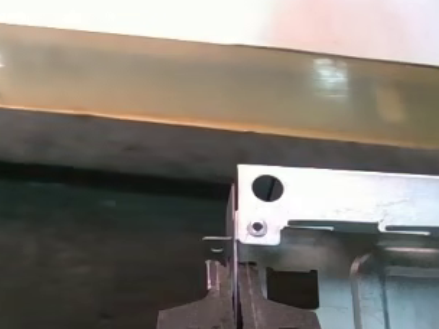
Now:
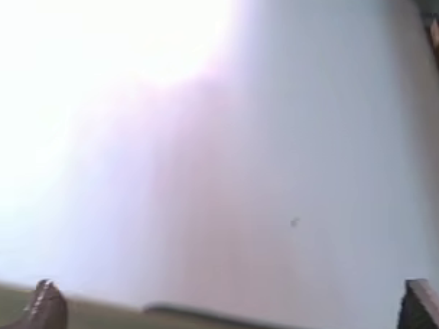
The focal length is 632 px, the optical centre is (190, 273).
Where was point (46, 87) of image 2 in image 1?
out of view
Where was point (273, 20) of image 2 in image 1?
out of view
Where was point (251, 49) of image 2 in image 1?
out of view
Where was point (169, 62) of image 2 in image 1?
out of view
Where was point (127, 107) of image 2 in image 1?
out of view
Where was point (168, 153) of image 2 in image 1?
out of view
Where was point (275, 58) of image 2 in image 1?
out of view
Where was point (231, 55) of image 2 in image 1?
out of view
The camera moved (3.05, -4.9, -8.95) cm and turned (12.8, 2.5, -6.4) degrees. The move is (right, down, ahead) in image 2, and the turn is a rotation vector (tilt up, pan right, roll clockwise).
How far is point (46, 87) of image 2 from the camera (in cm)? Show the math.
Match in image 1: out of view, so can't triangulate
Depth by eye ≈ 42.5 cm
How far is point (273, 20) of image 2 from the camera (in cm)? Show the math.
Match in image 1: out of view, so can't triangulate
Depth by eye ≈ 53.0 cm
